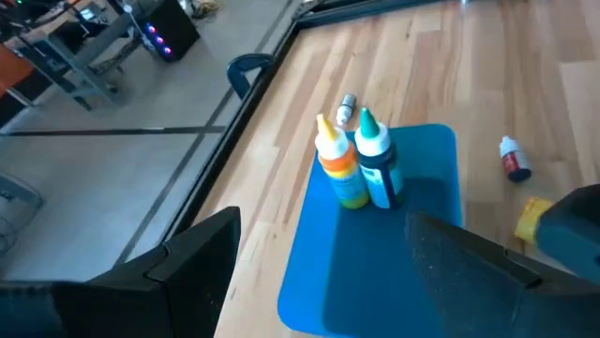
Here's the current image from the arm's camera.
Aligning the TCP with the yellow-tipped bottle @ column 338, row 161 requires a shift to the right.
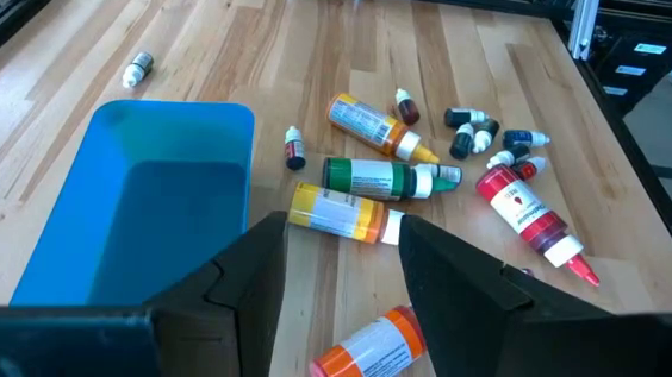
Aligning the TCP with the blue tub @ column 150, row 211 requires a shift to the left.
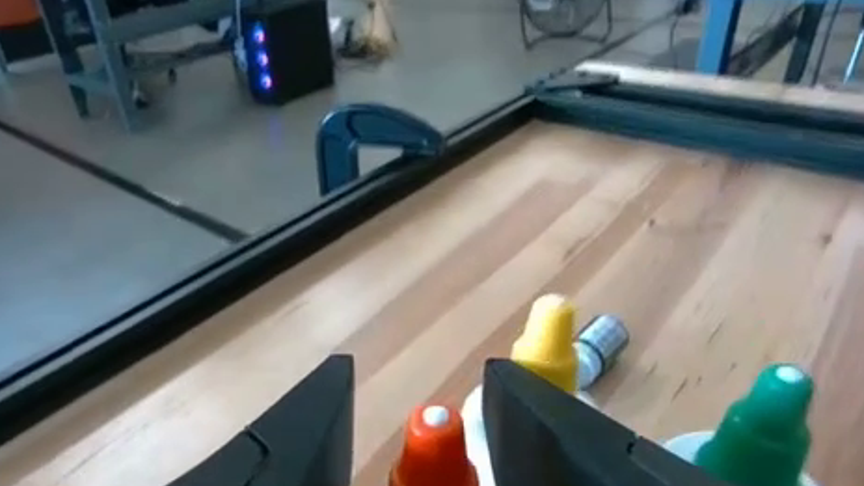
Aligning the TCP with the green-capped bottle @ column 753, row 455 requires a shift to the right.
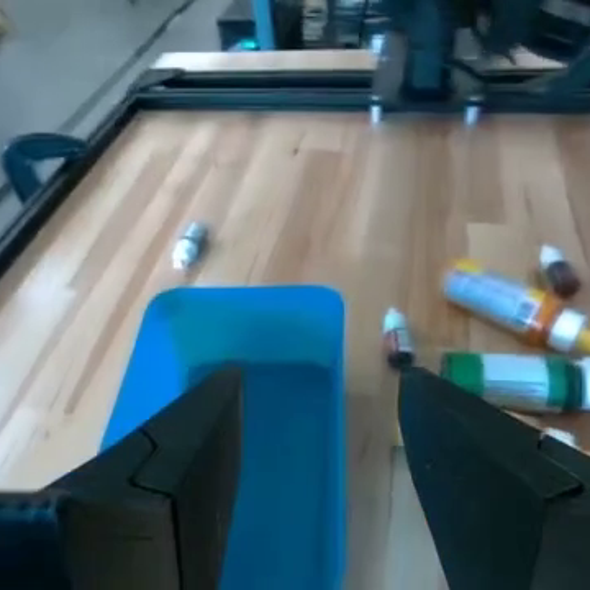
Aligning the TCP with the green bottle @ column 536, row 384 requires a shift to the right.
